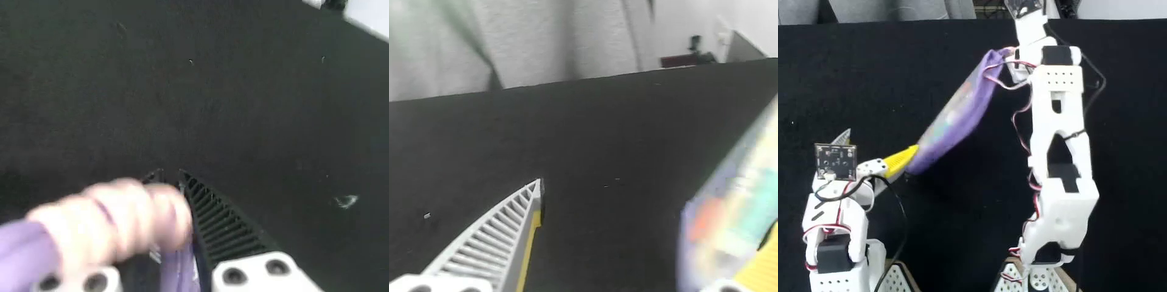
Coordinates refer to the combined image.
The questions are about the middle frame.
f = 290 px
In this image, the depth of the light wall near [540, 34] is roughly 50.2 cm.
In this image, the depth of the surface at [655, 202] is roughly 30.6 cm.
In this image, the depth of the surface at [483, 269] is roughly 8.1 cm.
In this image, the depth of the surface at [667, 91] is roughly 46.3 cm.
In this image, the depth of the surface at [563, 57] is roughly 53.0 cm.
In this image, the depth of the surface at [624, 98] is roughly 46.2 cm.
